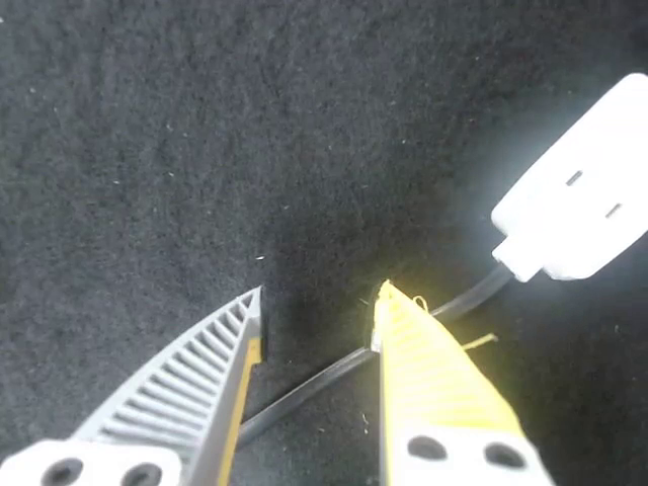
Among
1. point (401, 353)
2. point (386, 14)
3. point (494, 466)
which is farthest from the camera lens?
point (386, 14)

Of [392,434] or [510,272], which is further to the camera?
[510,272]

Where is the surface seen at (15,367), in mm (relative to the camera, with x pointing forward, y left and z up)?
(136, 88, -39)

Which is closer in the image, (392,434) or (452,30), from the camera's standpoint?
(392,434)

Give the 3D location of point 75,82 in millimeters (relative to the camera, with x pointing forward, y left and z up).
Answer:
(128, 66, 43)

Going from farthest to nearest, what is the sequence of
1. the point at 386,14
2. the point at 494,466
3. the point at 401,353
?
the point at 386,14, the point at 401,353, the point at 494,466

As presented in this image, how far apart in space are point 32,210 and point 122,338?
0.044m

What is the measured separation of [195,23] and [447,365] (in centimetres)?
10.8

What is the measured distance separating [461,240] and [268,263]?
0.056 metres

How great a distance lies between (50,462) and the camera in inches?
2.41

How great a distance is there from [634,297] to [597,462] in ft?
0.168

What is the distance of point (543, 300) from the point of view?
0.135m

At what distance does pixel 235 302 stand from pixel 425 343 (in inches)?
1.73

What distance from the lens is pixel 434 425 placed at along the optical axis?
7.7cm

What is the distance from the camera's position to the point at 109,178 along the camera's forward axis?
131mm

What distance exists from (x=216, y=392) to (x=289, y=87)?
8.5 cm

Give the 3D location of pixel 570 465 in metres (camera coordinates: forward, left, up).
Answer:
(0.139, -0.078, -0.069)

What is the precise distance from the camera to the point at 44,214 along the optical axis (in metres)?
0.131

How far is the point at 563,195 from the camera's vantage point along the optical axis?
0.376 ft

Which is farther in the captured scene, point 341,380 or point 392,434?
point 341,380

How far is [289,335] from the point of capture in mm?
135

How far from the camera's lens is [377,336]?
0.112 m

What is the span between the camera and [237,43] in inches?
5.03
